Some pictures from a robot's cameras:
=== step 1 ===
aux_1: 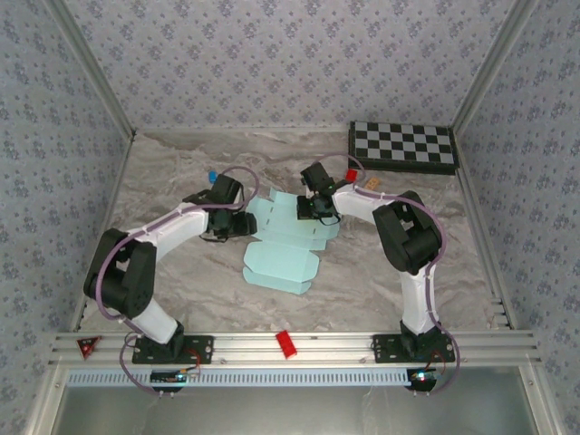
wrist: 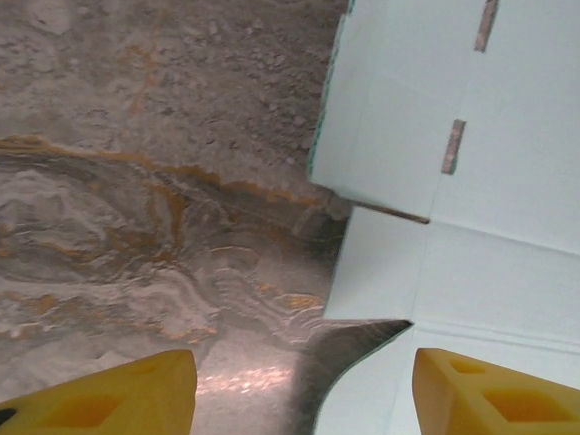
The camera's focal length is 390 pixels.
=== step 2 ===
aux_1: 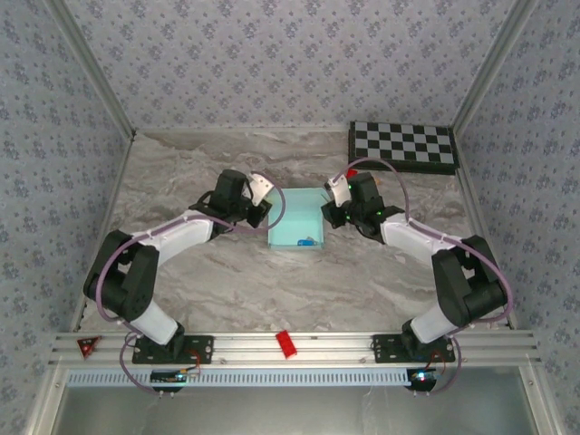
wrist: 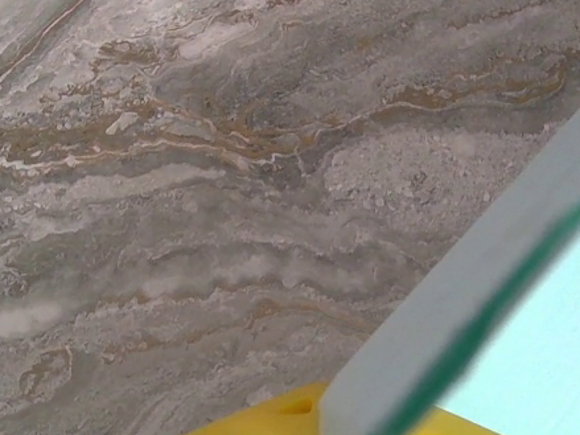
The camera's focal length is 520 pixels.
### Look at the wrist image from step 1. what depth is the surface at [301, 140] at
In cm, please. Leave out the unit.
13.2

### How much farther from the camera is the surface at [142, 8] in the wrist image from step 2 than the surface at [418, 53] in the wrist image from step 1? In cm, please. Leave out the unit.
14.4

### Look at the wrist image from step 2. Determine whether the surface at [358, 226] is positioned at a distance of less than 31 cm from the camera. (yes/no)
yes

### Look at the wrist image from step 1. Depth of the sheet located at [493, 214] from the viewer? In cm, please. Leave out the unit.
15.2

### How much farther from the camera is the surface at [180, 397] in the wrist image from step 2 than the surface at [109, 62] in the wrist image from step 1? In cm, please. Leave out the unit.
8.1

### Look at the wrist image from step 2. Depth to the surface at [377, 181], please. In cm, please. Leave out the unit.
22.6

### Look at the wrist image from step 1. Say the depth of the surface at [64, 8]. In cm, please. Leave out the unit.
11.2

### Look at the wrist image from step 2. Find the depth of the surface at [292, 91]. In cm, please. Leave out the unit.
24.9

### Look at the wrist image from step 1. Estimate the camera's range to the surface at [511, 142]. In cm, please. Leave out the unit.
14.9

